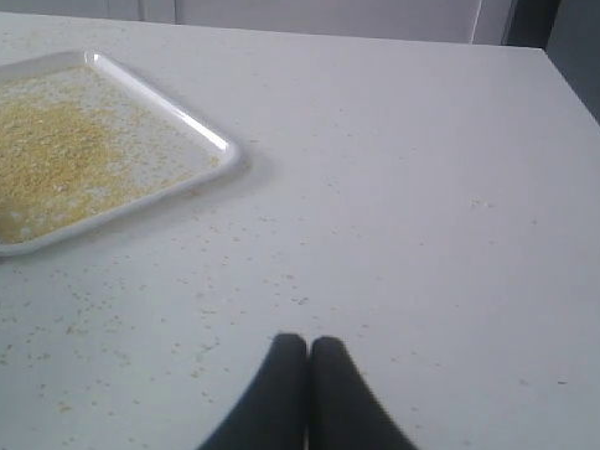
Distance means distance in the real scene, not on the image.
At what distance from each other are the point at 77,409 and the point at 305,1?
0.761m

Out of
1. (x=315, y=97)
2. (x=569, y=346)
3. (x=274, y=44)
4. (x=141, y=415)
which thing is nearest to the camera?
(x=141, y=415)

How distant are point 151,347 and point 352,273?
0.410 feet

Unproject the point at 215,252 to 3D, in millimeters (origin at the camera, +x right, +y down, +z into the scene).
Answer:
(-53, 17, 382)

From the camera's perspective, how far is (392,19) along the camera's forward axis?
924 millimetres

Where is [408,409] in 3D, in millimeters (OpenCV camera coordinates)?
(52, 88, 294)

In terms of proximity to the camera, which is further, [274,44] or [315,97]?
[274,44]

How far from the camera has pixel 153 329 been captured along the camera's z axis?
1.082 feet

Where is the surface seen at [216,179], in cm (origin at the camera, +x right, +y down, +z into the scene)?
(-6.1, -3.4, 44.6)

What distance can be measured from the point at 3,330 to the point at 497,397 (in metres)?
0.256

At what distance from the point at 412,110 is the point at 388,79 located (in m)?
0.066

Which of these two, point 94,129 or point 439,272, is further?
point 94,129

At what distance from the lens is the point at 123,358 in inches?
12.36

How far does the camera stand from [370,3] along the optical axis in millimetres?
911

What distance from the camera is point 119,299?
0.347 meters

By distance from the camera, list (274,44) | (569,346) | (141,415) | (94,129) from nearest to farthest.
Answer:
(141,415) → (569,346) → (94,129) → (274,44)

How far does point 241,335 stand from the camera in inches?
12.94

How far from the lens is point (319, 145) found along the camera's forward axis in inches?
19.31

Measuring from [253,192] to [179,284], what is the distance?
4.04 inches

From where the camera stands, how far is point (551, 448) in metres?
0.281

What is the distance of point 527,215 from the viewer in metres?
0.424

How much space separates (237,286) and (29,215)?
6.05 inches

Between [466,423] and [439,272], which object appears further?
[439,272]
